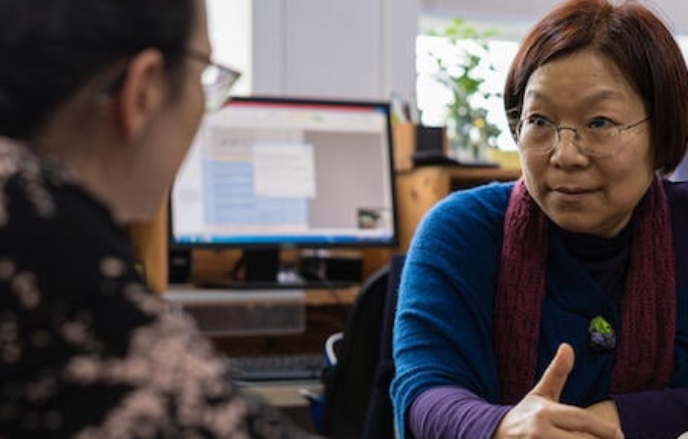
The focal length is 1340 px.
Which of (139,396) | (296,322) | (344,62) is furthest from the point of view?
(344,62)

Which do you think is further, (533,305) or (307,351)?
(307,351)

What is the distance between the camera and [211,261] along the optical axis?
129 inches

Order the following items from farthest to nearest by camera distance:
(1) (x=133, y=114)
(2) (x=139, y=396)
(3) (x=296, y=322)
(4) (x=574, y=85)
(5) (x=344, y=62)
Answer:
(5) (x=344, y=62) > (3) (x=296, y=322) > (4) (x=574, y=85) > (1) (x=133, y=114) > (2) (x=139, y=396)

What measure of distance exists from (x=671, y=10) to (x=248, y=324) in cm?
211

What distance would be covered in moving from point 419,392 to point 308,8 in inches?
87.8

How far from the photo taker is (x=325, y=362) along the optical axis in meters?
2.97

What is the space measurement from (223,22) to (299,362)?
3.84ft

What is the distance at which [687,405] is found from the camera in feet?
5.41

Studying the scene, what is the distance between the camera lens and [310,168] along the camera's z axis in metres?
3.28

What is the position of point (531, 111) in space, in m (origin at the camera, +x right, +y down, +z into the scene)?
(0.25, -0.14, 1.76)

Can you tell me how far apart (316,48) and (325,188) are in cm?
59

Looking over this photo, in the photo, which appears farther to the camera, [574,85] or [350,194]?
[350,194]

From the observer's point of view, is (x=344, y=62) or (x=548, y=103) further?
(x=344, y=62)

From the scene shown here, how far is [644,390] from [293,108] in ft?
5.56

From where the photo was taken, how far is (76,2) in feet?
2.47

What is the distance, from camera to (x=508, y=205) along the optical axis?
1.82 m

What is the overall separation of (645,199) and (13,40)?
1.23 meters

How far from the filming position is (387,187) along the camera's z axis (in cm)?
337

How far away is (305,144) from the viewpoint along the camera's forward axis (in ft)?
10.7

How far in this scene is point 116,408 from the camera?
0.66 metres

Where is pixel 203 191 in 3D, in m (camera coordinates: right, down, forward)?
(-0.33, -0.06, 3.14)

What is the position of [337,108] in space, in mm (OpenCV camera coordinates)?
(-15, -276, 3330)
